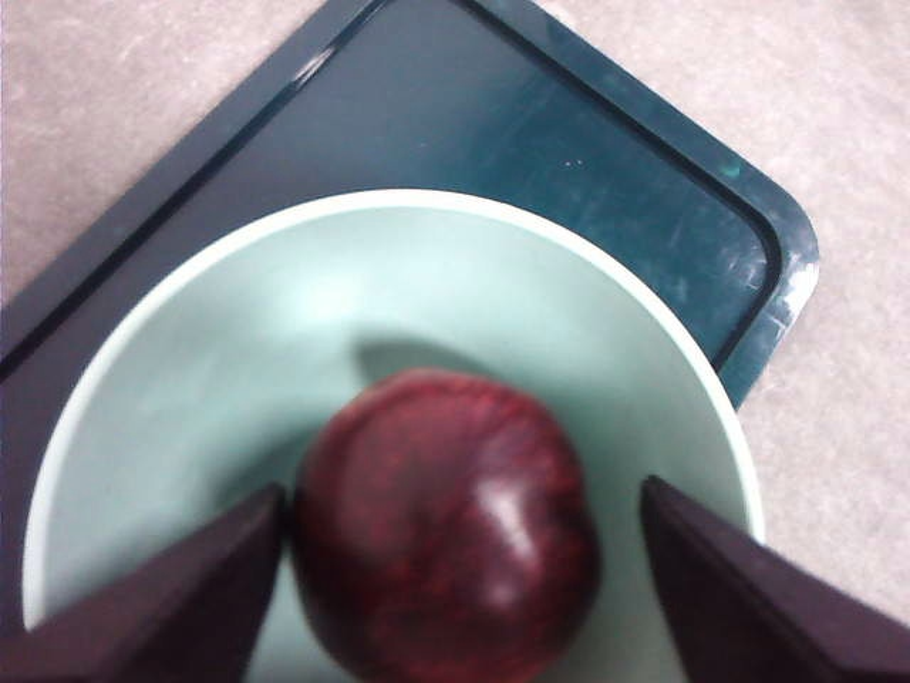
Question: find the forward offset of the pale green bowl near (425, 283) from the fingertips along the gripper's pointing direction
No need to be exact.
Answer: 3 centimeters.

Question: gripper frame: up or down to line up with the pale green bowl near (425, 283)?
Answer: Up.

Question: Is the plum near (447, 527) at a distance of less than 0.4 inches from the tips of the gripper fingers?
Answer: No.

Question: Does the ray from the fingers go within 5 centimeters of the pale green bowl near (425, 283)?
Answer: Yes.

